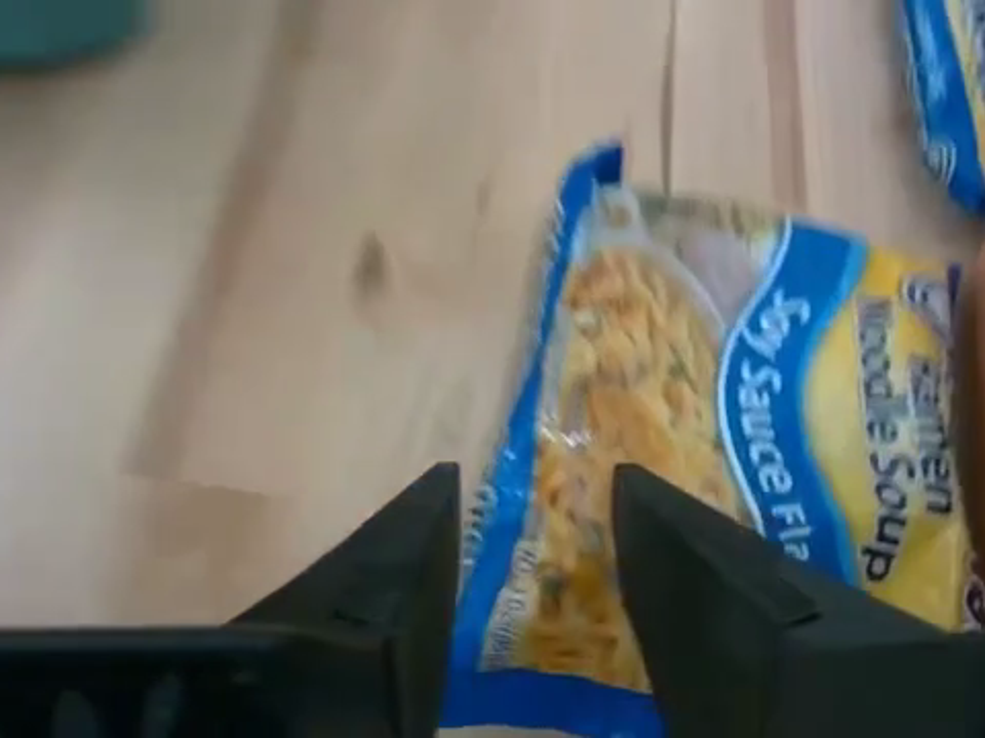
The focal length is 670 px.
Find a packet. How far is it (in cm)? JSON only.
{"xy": [739, 357], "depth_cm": 14.5}
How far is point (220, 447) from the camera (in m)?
0.164
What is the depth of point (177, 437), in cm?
16.4
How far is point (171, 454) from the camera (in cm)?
16.2
